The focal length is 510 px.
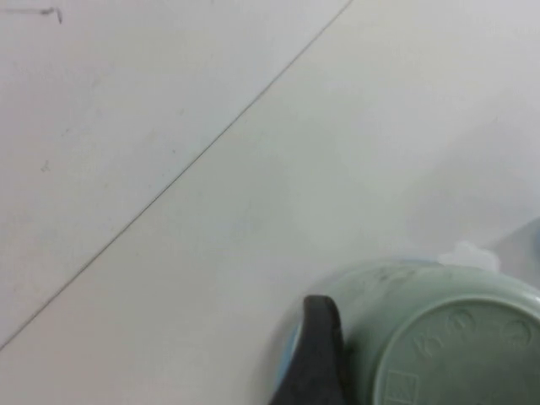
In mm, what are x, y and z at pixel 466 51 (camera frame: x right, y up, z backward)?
(188, 149, -484)

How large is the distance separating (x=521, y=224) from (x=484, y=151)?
0.230 ft

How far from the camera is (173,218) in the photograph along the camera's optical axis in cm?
43.6

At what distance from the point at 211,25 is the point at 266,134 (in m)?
0.11

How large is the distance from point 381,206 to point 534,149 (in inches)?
5.54

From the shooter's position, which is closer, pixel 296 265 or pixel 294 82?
pixel 296 265

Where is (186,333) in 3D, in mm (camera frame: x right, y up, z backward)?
(-62, -96, -393)

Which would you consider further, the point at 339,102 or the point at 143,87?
the point at 339,102

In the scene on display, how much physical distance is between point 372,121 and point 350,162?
4.6 cm

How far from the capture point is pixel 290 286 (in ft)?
1.33

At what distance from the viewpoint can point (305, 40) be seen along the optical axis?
489mm

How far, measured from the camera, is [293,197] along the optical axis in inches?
17.25

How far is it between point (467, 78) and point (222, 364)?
33.5cm

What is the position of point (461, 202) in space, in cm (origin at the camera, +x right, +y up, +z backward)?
(16.2, 0.6, -42.6)

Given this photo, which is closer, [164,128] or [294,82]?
[164,128]

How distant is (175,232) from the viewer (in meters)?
0.43

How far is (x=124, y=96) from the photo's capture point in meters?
0.38

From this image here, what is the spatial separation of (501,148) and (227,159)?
23.8 centimetres

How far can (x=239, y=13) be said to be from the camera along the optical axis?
415 millimetres

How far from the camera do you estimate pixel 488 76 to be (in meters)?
0.47

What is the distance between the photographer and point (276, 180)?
0.45 m
